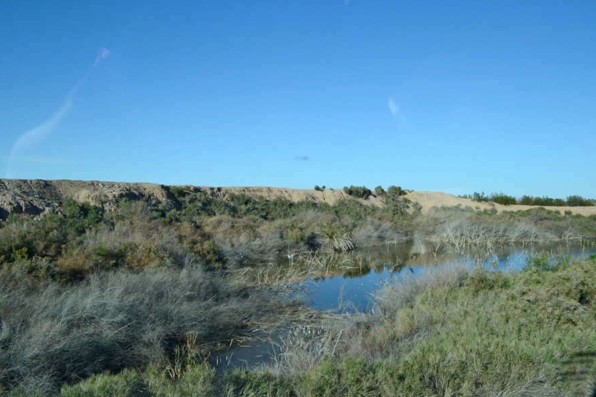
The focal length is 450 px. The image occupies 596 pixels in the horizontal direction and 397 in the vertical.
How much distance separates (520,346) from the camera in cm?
618

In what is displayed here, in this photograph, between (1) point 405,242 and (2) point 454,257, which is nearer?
(2) point 454,257

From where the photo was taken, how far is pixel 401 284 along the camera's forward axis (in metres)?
11.8

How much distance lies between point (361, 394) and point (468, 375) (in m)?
1.43

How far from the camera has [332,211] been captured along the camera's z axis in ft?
137

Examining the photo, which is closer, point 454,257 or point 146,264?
point 146,264

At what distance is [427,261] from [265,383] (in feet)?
56.6

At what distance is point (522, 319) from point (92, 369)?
7497mm

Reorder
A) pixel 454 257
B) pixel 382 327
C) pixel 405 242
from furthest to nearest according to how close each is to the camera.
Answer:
pixel 405 242
pixel 454 257
pixel 382 327

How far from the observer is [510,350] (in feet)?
19.3

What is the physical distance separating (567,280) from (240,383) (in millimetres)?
6611

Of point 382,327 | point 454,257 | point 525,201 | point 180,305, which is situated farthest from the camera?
point 525,201

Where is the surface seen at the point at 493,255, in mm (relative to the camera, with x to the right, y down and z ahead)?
(8219, 2405, 18790)

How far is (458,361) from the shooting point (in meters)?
5.63

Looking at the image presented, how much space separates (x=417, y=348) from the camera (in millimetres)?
6136

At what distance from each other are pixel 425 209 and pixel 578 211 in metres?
18.1

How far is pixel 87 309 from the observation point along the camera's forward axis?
8.00 meters

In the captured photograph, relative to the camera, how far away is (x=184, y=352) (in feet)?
28.7

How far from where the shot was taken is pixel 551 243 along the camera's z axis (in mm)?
30881

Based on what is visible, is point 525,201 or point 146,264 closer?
point 146,264

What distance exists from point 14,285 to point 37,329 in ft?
8.34

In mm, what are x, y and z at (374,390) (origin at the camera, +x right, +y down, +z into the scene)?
(878, 2216, 5165)

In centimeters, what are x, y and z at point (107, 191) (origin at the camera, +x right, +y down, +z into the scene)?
(-1564, -60, 3673)
